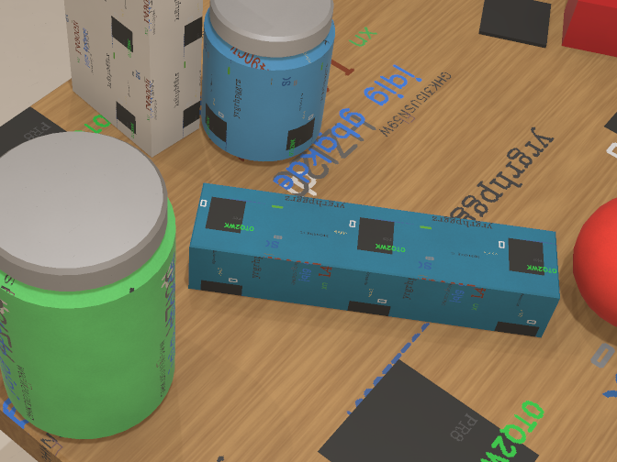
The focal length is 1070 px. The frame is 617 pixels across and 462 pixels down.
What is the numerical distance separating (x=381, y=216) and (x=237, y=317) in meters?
0.097

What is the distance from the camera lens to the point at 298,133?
0.642 meters

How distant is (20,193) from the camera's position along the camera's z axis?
445 mm

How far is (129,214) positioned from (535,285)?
23.4 cm

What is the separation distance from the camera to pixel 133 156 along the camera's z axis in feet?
1.526

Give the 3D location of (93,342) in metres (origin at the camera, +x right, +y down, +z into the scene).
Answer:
(-0.093, 0.048, 0.457)

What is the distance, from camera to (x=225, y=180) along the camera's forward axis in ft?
2.119

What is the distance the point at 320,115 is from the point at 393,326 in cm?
14.5

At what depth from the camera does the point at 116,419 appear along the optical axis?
0.514 m

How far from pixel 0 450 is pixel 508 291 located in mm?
983

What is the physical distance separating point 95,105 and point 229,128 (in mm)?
94

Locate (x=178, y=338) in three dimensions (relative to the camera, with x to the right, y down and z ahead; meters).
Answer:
(-0.070, 0.058, 0.570)

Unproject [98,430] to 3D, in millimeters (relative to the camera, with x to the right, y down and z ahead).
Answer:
(-102, 97, 516)

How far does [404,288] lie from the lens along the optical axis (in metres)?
0.571

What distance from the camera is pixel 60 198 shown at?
44.6cm

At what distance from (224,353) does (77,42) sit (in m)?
0.215

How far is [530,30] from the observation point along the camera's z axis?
761 mm

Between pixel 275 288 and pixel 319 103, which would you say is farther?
pixel 319 103

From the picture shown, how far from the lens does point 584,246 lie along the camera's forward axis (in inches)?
22.78
